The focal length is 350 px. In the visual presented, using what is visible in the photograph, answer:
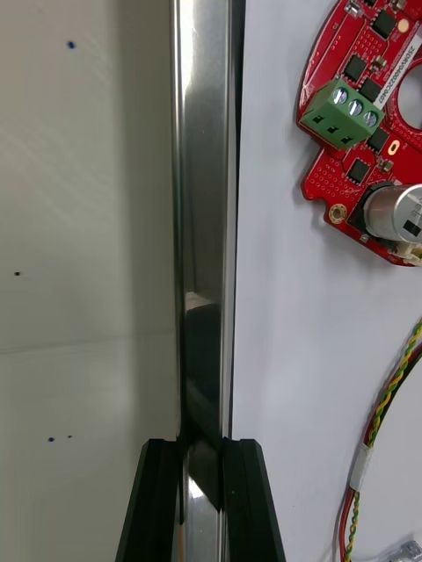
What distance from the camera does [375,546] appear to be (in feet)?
0.601

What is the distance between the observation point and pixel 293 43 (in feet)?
0.329

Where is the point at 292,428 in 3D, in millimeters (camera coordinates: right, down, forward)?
(37, 62, 145)

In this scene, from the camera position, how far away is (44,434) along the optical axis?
0.389 feet

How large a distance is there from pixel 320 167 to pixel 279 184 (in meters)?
0.015

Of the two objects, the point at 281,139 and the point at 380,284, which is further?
the point at 380,284

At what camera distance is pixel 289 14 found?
98 mm

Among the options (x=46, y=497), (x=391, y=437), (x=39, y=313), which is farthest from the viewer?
(x=391, y=437)

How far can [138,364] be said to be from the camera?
119mm

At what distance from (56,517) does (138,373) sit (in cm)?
6.7

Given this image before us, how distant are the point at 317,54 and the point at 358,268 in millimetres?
72

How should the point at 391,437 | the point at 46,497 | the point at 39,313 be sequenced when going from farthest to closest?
1. the point at 391,437
2. the point at 46,497
3. the point at 39,313

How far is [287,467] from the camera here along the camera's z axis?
0.497ft

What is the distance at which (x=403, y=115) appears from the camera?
0.115m

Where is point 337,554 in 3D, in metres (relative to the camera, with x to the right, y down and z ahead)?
(0.070, 0.144, 0.180)

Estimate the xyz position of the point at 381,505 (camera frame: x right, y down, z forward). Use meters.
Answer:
(0.091, 0.116, 0.176)

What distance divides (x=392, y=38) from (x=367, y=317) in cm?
9.5

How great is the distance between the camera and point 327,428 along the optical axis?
0.493 ft

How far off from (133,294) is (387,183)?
95 mm

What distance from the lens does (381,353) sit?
0.475 ft

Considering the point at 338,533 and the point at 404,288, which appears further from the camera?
the point at 338,533

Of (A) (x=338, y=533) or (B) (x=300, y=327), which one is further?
(A) (x=338, y=533)
